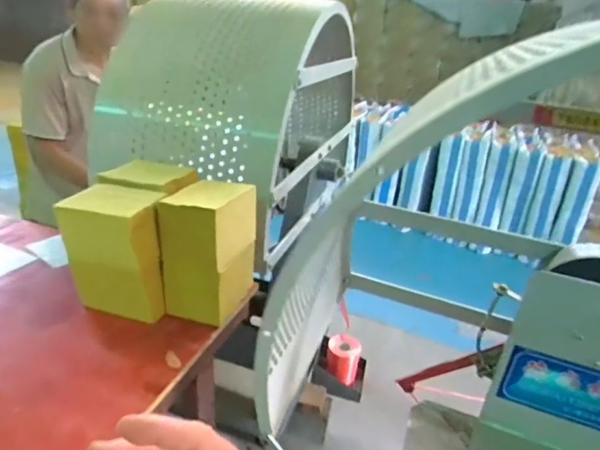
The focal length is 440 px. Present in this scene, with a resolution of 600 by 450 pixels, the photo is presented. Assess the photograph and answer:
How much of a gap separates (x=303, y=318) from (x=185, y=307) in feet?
0.726

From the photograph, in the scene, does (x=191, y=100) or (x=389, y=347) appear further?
(x=389, y=347)

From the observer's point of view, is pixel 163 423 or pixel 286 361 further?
pixel 286 361

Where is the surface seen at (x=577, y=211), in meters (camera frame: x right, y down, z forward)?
(1.473, -0.072, 2.324)

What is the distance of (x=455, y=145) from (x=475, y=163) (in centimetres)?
16.5

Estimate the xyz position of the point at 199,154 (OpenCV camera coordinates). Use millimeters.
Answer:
(-225, -157, 976)

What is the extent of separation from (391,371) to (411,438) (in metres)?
1.231

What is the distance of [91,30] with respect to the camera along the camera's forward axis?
126.1cm

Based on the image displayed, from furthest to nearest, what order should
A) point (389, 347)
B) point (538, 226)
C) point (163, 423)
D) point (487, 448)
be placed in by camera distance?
point (538, 226), point (389, 347), point (487, 448), point (163, 423)

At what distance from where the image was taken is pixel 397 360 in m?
1.994

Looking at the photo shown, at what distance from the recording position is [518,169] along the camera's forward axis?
2582 mm

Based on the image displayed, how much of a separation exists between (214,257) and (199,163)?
12.13 inches

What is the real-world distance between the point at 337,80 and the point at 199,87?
0.795m

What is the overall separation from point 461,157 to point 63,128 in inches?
88.56

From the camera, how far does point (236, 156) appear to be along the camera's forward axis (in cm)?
95.1

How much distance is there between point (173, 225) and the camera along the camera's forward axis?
0.762 metres

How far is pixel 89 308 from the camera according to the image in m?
0.809

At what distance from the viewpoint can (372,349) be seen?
78.62 inches

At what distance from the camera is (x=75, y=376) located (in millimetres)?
671

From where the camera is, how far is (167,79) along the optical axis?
0.966m

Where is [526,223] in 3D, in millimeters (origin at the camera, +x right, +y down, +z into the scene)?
(1325, -7, 2561)

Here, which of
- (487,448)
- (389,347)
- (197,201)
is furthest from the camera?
(389,347)
